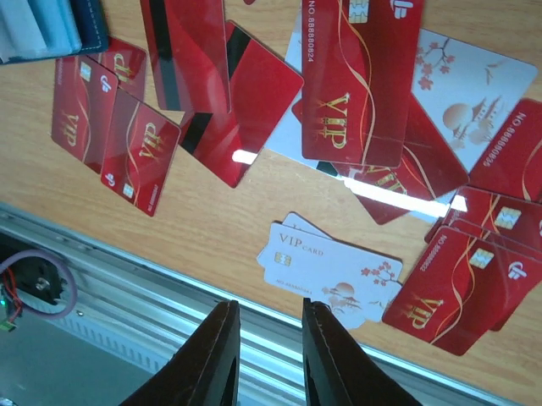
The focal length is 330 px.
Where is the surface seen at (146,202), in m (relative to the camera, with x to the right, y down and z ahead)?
(-0.096, 0.002, 0.261)

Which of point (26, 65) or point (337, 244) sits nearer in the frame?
point (337, 244)

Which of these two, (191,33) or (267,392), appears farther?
(267,392)

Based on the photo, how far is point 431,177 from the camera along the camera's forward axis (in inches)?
6.76

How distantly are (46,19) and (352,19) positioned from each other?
0.592 feet

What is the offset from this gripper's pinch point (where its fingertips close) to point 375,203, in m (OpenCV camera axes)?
(0.060, -0.032, 0.094)

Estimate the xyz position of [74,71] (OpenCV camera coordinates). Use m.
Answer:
(-0.135, -0.090, 0.230)

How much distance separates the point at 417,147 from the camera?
0.550 ft

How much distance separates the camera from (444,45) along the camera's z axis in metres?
0.145

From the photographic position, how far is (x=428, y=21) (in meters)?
0.144

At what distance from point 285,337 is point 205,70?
0.692 ft

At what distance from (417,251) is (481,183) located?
52 millimetres

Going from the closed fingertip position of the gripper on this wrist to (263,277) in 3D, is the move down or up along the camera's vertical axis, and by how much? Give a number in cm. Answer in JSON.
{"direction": "down", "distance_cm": 2.3}

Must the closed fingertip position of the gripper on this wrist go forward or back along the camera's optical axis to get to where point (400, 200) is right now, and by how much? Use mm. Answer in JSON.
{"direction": "forward", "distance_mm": 88}

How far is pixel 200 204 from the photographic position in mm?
240

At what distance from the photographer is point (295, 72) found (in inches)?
6.87

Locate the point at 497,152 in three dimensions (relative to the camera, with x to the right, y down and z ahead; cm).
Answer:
(10.8, -2.3, 15.6)

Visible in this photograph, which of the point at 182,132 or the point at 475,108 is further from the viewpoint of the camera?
the point at 182,132

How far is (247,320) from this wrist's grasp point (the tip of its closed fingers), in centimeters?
19.9

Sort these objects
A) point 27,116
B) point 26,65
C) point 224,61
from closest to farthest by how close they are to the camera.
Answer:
point 224,61, point 26,65, point 27,116

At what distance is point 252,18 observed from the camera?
17.1cm

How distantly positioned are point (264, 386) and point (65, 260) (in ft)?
0.775

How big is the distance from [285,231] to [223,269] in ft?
0.230

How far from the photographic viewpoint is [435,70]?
151mm

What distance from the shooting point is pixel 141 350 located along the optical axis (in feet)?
1.179

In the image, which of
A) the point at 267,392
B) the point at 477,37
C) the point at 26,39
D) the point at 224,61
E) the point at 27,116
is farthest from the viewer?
the point at 267,392

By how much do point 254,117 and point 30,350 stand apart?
20.79 inches
